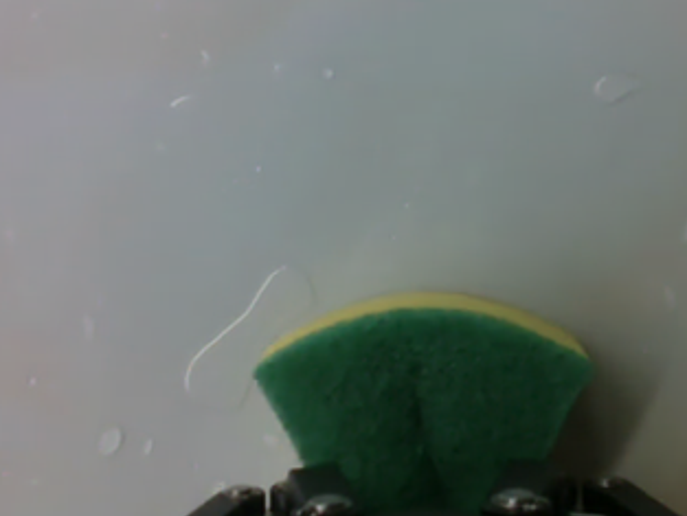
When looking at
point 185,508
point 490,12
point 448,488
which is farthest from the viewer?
point 185,508

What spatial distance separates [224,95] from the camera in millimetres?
265

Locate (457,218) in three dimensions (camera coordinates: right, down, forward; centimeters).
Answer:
(3.0, -1.1, 26.3)

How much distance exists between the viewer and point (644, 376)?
262mm

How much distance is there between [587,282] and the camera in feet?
0.857

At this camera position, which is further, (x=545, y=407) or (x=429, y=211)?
(x=429, y=211)

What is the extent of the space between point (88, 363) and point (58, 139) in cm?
6.0

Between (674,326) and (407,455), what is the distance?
4.57 inches

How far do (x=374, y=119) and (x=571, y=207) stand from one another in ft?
0.189

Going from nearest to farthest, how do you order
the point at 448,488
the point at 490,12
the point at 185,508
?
the point at 448,488 < the point at 490,12 < the point at 185,508

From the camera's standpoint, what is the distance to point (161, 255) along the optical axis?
0.889 feet

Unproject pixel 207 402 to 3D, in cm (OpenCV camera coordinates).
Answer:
(-3.6, 3.9, 27.4)

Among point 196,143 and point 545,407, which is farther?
point 196,143

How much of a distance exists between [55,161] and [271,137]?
5.7 cm

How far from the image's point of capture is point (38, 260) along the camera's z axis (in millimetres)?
273

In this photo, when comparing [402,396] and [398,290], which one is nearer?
[402,396]

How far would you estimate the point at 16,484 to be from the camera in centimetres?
28.0

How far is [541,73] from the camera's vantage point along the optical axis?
0.843 ft

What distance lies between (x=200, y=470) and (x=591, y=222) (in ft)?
0.408

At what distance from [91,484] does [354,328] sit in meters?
0.124

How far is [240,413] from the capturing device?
273 millimetres

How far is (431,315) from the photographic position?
188mm

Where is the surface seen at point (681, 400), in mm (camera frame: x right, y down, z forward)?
(91, 39, 262)
